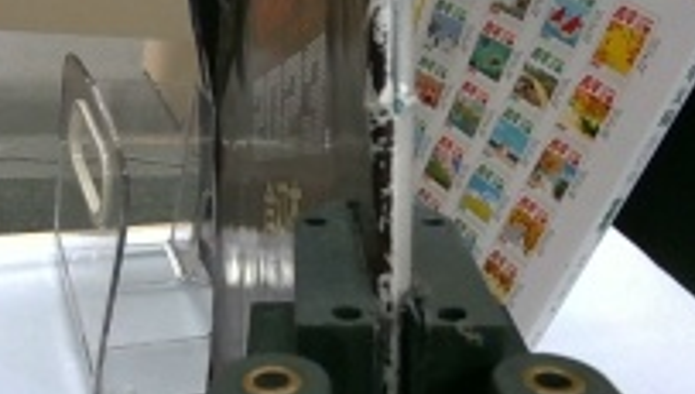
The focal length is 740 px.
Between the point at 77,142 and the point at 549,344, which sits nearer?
the point at 77,142

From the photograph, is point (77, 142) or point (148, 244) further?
point (148, 244)

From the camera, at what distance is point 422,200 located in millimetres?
466

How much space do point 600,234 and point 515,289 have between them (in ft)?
0.19

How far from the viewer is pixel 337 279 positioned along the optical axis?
3.43 inches

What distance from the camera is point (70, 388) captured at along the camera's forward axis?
38.6 centimetres

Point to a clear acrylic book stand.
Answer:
(114,262)

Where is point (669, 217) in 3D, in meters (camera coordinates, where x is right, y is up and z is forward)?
(0.563, -0.036, 1.329)

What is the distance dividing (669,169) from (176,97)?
1.10m

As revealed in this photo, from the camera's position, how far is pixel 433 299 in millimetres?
84

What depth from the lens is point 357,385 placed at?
79 millimetres

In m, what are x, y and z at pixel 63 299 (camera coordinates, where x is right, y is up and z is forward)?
(-0.173, -0.063, 0.440)

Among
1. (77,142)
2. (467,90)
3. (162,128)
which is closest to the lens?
(77,142)

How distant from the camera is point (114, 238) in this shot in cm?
33.6

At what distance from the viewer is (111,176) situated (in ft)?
1.09

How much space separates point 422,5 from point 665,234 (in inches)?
41.54

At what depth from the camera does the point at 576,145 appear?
0.38 metres

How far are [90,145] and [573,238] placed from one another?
0.25m
